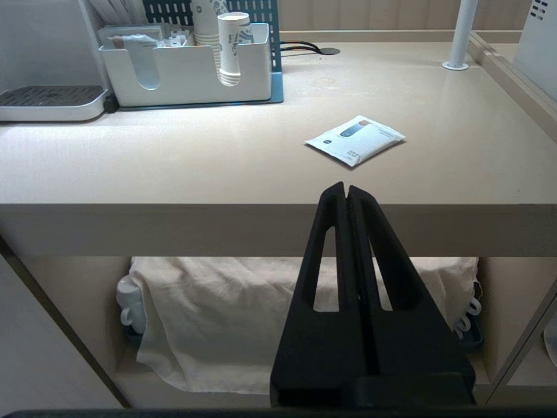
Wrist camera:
**Question:** Pick the nearer of point x=127, y=154 and point x=468, y=265.
**Answer:** Point x=127, y=154

**Question:** What is the distance between the camera and point x=542, y=143? In mm, please.
**Answer:** ~525 millimetres

**Question:** Would you say point x=170, y=129 lies more than 490 millimetres from where the camera is? (yes/no)
**Answer:** Yes

**Question:** Point x=219, y=112: less than 300 millimetres from camera? (yes/no)
**Answer:** No

